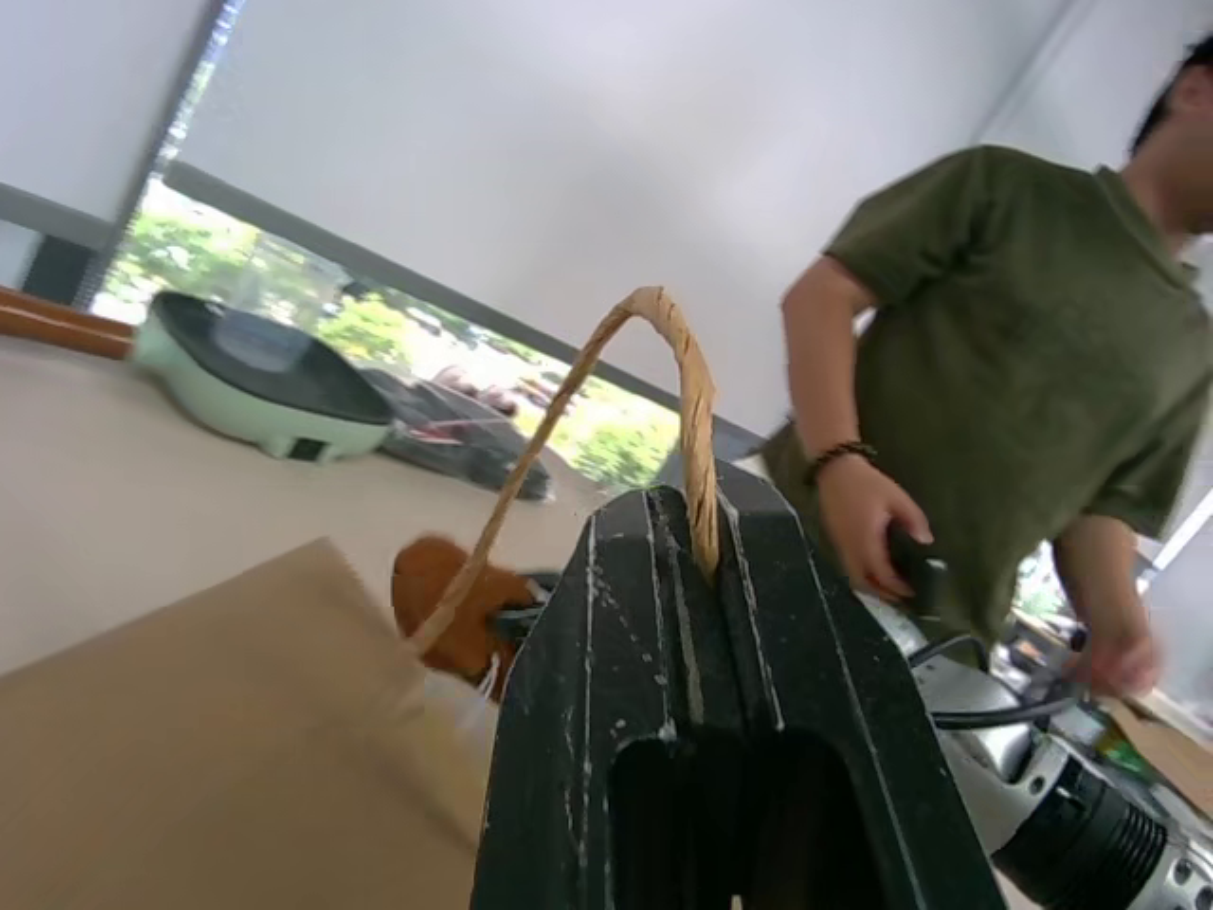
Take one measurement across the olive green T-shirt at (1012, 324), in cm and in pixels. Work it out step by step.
Physical size ≈ 49.2 cm
Opposite edges: (943, 159), (1092, 512)
Size in the image = sqrt((1092 - 943)^2 + (512 - 159)^2) = 383 px
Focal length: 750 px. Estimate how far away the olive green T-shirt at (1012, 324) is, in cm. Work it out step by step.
Distance = focal length * physical size / size in the image = 750 * 49.2 / 383 = 96.3 cm
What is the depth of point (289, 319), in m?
0.575
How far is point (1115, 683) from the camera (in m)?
0.880
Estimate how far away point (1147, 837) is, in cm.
28.1
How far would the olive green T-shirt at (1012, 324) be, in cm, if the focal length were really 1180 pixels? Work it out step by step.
Distance = focal length * physical size / size in the image = 1180 * 49.2 / 383 = 151.6 cm
